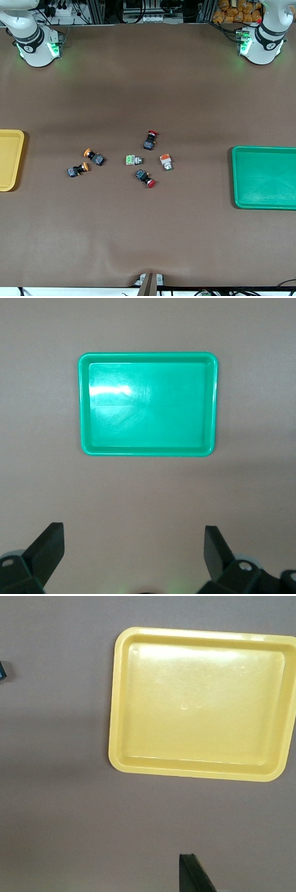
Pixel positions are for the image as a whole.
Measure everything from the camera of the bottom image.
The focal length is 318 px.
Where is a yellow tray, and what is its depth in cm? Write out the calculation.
Position in the image: (208, 703)
Endpoints: (202, 778), (212, 632)
Size in pixels = √((212 − 202)² + (778 − 632)²) = 146 px
Physical size ≈ 26.5 cm
Distance = focal length × physical size / size in pixels = 318 × 26.5 / 146 = 57.7 cm
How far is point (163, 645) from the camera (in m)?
0.573
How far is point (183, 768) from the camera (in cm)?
60.7
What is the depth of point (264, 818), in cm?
64.2
